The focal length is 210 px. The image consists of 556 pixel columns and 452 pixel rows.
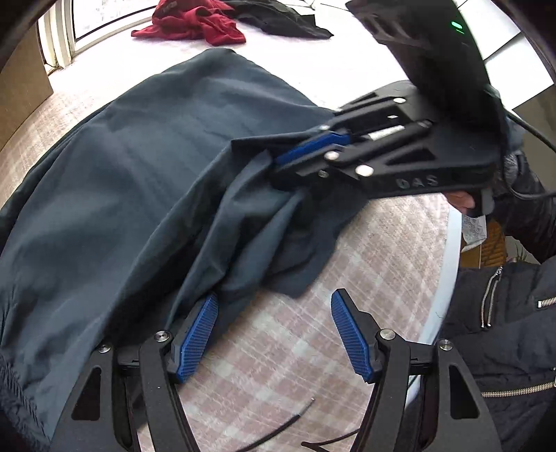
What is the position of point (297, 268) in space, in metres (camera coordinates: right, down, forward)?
(0.018, 0.026, 0.171)

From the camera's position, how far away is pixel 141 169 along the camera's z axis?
5.94 inches

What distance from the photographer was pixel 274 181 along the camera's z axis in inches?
6.10

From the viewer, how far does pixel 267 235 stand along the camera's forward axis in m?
0.14

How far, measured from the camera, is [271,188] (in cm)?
15.7

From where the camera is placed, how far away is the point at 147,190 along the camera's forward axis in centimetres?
15.0

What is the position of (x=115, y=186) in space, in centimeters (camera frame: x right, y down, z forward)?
(-13.4, -4.1, 14.0)

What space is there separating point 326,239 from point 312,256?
21mm

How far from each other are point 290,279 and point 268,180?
3.09 inches

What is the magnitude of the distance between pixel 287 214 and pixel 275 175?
0.03m

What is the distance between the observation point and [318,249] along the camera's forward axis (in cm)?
17.8

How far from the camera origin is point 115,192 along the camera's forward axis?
139mm

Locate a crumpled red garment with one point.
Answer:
[195, 23]

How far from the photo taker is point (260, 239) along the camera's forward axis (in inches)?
5.64
